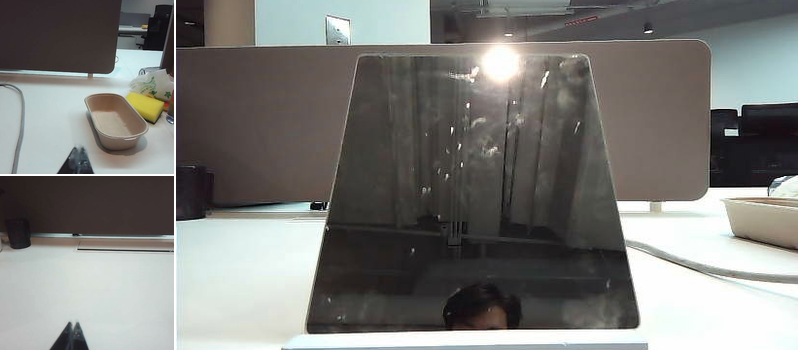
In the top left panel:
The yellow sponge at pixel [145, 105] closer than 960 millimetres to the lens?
Yes
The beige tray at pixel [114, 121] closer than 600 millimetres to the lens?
Yes
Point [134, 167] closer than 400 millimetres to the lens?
Yes
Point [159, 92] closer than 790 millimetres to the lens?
Yes
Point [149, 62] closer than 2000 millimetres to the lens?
Yes
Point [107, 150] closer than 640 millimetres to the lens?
Yes
